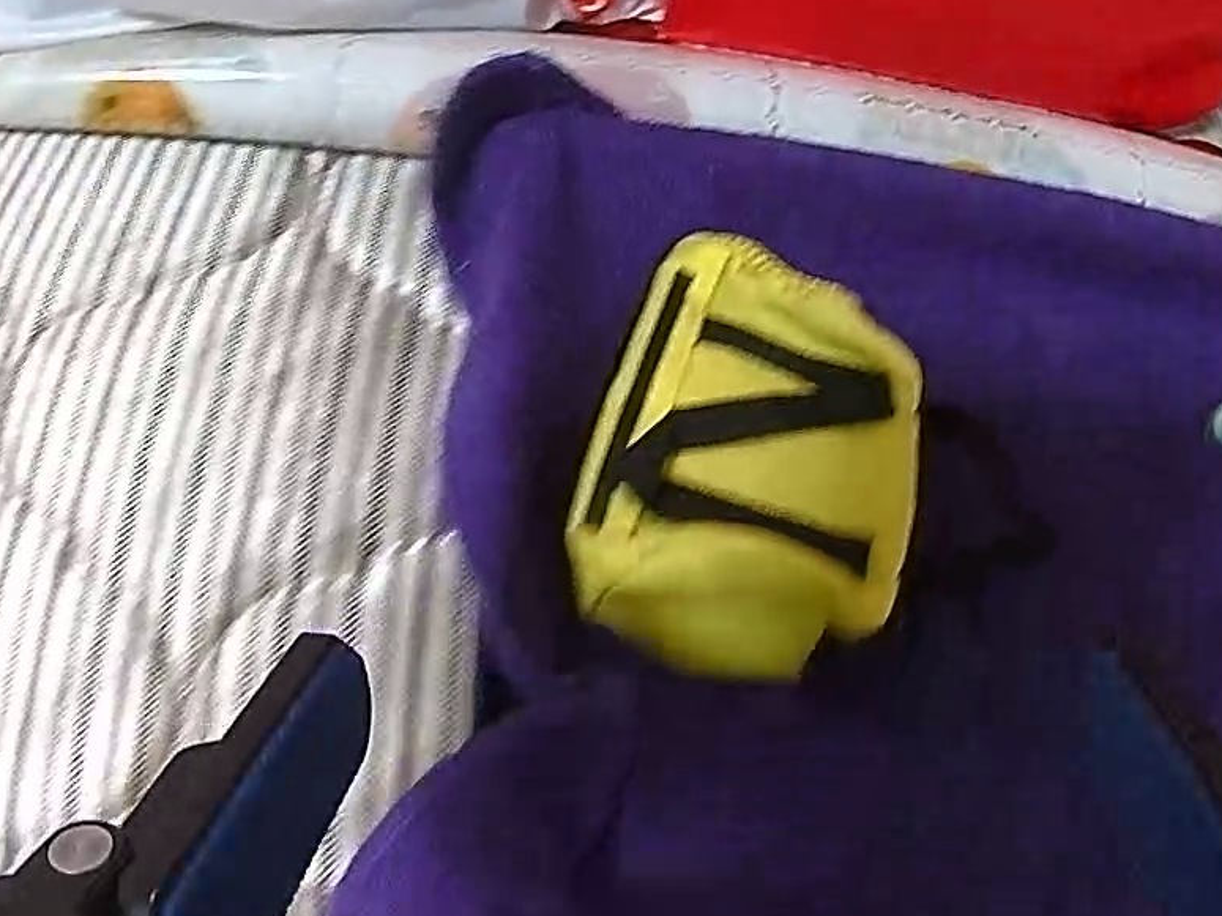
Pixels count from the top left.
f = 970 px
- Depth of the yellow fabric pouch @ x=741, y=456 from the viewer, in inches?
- about 8.6 inches
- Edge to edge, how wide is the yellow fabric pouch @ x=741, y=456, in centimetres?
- about 7.7 centimetres
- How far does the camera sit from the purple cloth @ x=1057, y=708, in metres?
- about 0.224 metres
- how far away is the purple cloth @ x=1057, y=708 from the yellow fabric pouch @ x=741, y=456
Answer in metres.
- about 0.103 metres
